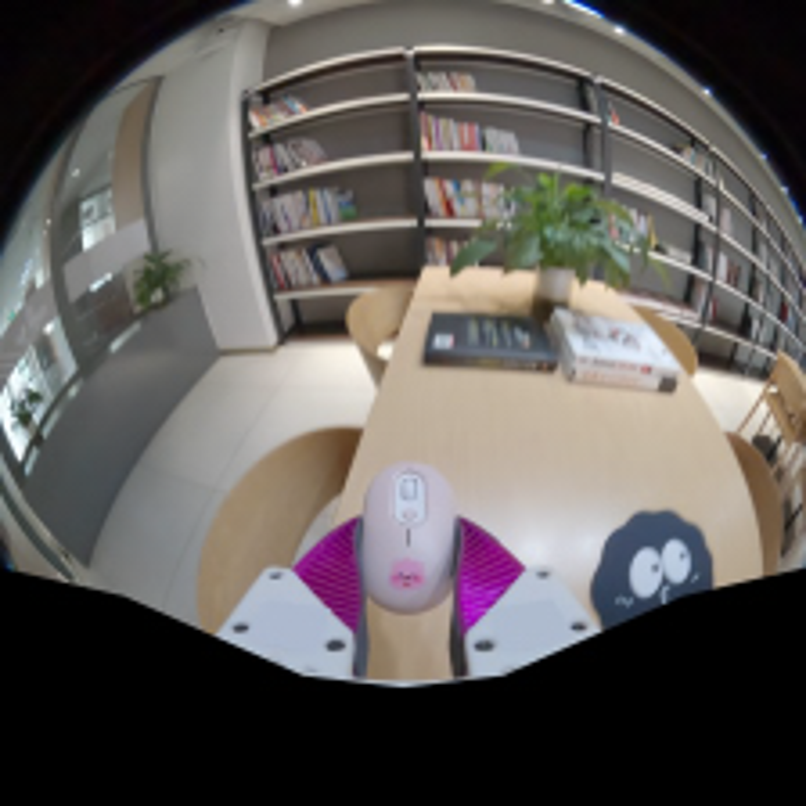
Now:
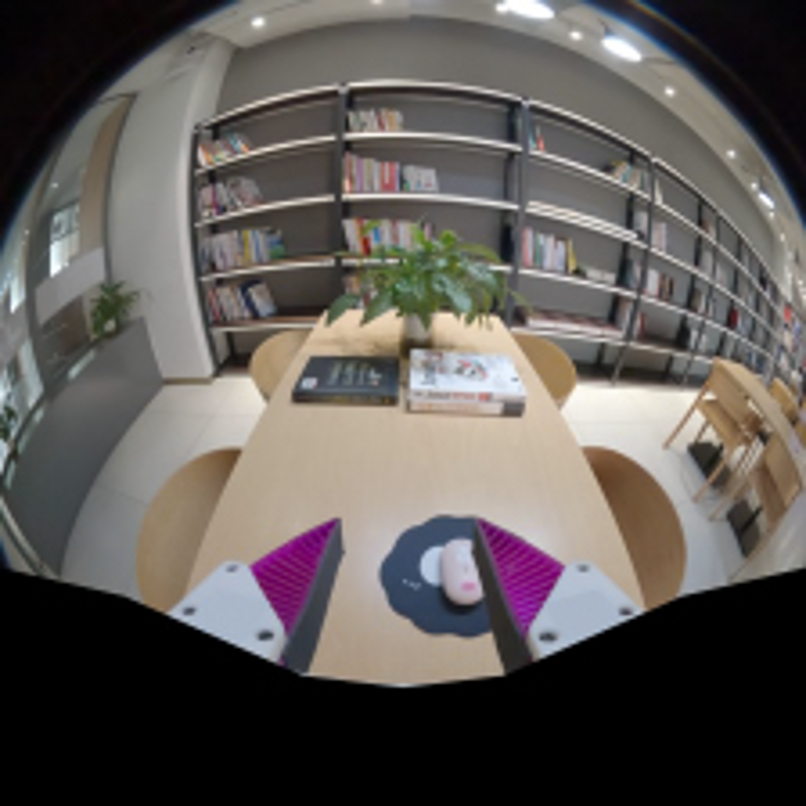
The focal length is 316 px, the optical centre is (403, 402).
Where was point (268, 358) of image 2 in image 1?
[362, 318]
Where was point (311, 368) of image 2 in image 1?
[437, 326]
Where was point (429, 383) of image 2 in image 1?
[591, 348]
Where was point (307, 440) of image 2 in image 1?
[458, 415]
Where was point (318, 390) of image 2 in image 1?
[457, 351]
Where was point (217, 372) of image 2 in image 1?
[282, 341]
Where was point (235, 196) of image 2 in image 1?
[297, 156]
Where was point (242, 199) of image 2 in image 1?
[306, 159]
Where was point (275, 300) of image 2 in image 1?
[347, 264]
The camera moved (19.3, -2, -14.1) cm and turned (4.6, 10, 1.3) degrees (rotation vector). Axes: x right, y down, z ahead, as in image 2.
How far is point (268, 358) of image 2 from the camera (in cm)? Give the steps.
Match in image 1: (362, 318)
Lens distortion: too large to triangulate
Estimated depth ≈ 102.1 cm
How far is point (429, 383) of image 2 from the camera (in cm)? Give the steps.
Match in image 1: (591, 348)
Lens distortion: too large to triangulate
Estimated depth ≈ 70.2 cm
